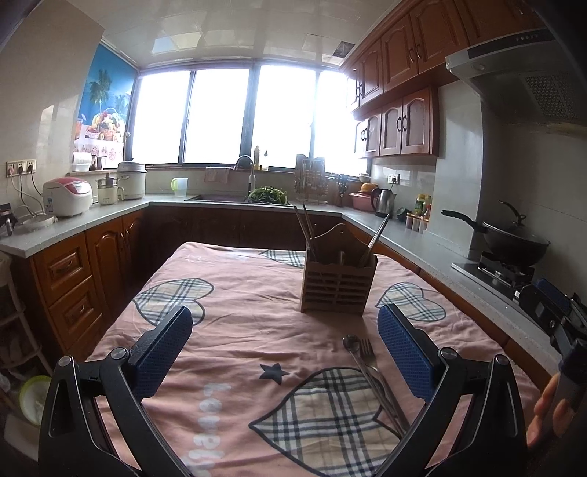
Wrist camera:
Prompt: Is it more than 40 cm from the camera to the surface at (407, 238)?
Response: Yep

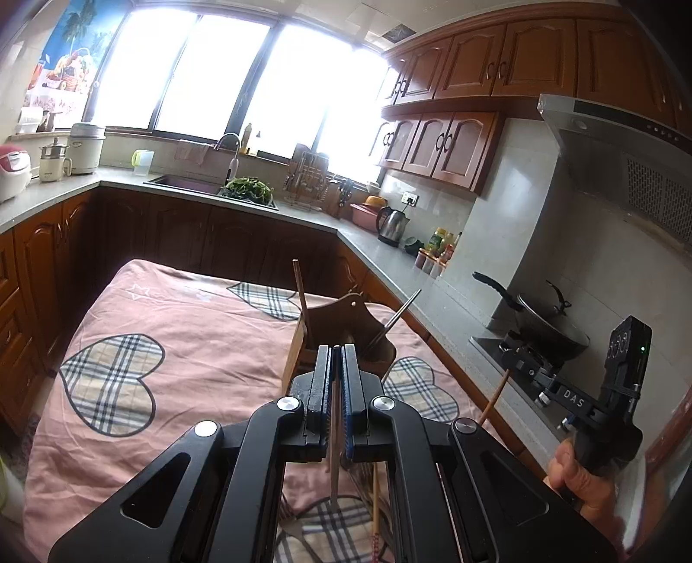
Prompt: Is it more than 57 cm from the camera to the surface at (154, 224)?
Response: Yep

